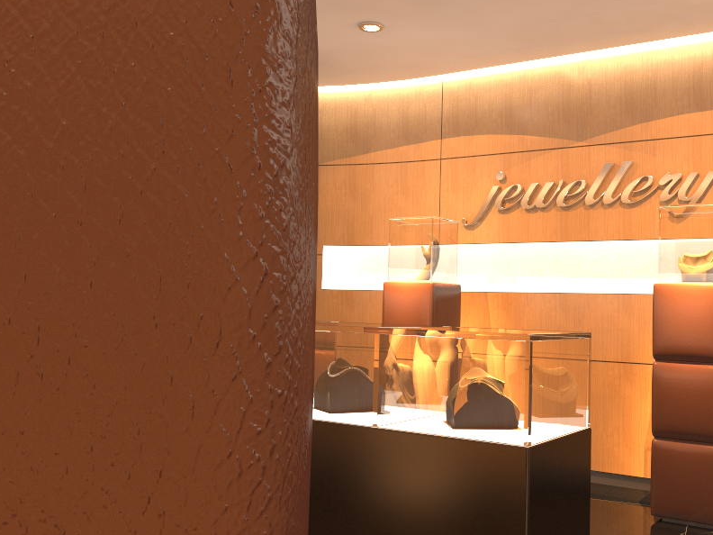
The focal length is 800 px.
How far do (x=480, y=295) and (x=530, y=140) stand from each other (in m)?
1.34

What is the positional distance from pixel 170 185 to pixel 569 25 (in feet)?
18.9

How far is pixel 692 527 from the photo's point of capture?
15.8 feet

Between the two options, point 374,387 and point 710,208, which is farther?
point 710,208

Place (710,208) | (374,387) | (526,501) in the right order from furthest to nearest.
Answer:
1. (710,208)
2. (374,387)
3. (526,501)

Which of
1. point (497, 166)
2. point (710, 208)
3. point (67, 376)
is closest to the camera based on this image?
point (67, 376)

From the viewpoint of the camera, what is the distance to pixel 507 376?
2.69m

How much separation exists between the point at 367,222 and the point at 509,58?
193 cm

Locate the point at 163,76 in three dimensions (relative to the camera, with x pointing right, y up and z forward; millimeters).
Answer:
(-62, 62, 261)

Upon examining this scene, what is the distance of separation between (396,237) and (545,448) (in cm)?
362

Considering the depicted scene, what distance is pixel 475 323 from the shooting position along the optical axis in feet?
21.8

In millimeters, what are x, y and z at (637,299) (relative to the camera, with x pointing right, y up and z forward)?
(2094, -238, 5859)

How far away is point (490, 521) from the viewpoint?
2684 millimetres

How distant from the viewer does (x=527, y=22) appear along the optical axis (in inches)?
218

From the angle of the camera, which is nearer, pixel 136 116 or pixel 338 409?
pixel 136 116

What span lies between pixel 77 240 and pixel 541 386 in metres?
2.61

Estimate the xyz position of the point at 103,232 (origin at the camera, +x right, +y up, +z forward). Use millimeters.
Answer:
(-79, 11, 254)

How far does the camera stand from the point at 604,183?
606cm

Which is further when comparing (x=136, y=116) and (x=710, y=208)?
(x=710, y=208)

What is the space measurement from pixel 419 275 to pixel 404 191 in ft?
4.13

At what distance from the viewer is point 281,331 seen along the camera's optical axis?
278 millimetres

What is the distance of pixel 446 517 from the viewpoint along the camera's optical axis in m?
2.78

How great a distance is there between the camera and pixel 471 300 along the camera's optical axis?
6675mm
